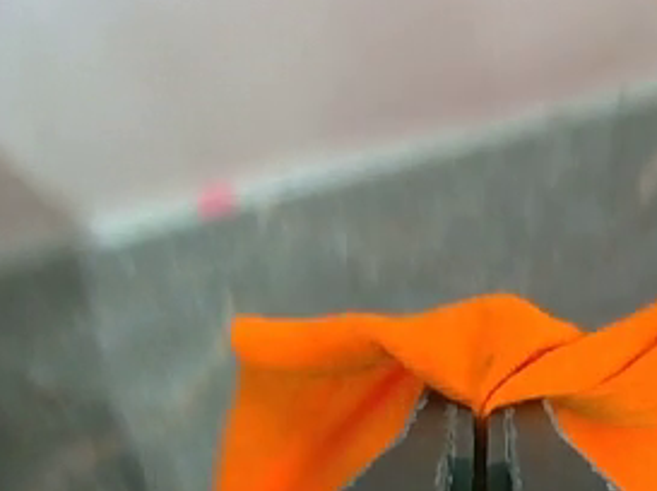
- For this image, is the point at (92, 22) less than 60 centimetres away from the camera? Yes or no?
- yes
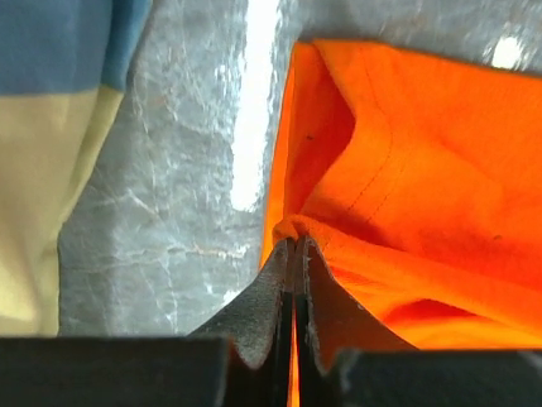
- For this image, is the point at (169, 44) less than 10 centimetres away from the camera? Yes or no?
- no
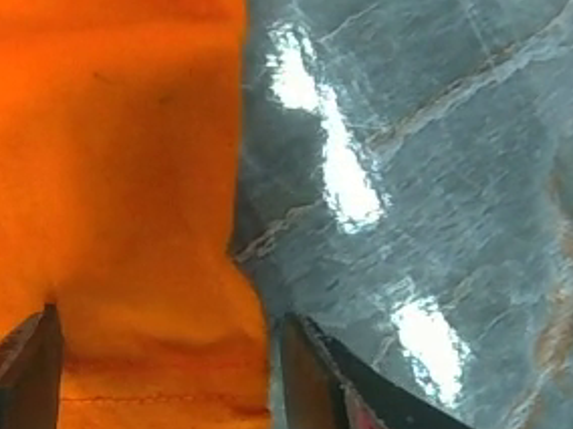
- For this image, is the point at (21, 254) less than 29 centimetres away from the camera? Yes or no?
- yes
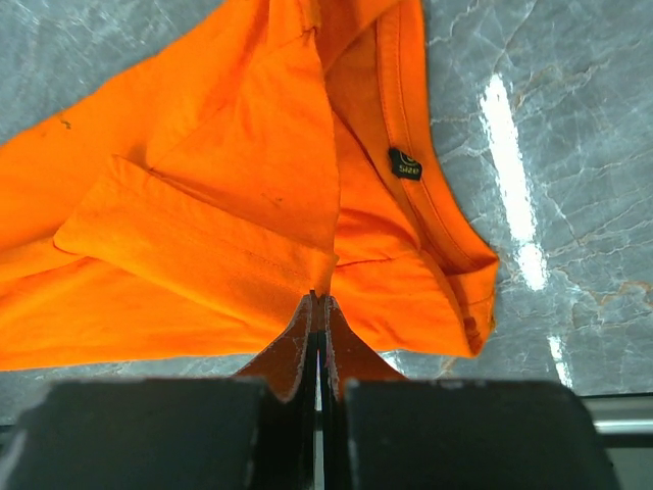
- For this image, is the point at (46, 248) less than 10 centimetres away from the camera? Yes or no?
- no
